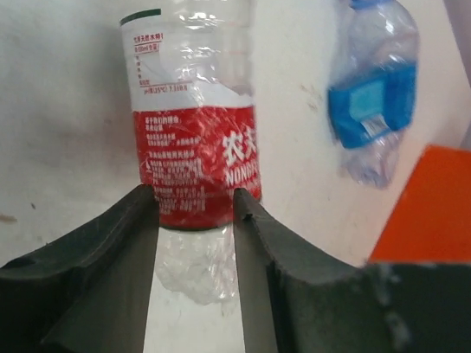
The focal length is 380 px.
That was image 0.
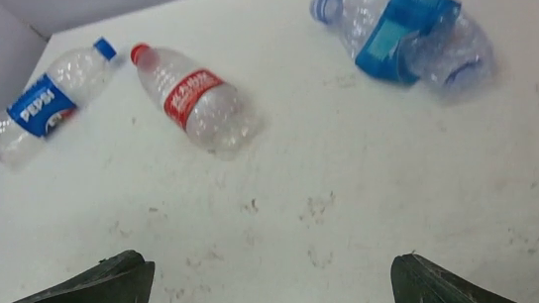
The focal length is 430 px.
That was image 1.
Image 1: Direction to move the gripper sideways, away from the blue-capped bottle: left.
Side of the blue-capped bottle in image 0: right.
